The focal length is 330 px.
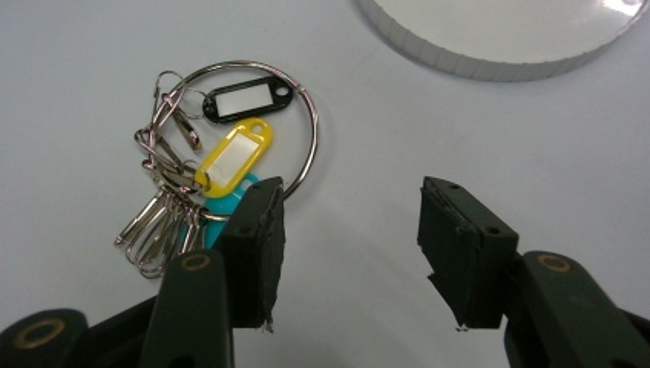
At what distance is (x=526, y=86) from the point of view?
176mm

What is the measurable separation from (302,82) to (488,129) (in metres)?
0.100

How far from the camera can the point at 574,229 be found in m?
0.156

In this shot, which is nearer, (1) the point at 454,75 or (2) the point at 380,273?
(2) the point at 380,273

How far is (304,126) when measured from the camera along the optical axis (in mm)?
173

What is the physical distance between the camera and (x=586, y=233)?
155mm

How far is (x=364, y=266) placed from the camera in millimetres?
154

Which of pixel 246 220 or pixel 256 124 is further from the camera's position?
pixel 256 124

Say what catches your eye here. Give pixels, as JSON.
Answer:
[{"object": "ring", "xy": [315, 121]}]

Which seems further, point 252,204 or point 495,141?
point 495,141

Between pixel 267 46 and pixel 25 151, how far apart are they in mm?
140

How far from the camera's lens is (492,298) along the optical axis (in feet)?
0.238

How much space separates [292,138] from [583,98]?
15.4 cm

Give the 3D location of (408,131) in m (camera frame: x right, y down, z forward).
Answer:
(0.043, -0.027, 0.171)

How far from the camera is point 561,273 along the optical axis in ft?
0.206

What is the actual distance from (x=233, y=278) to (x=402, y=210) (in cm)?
10.5

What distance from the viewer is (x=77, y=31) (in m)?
0.194

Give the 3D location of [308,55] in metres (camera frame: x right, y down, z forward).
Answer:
(-0.009, -0.071, 0.185)
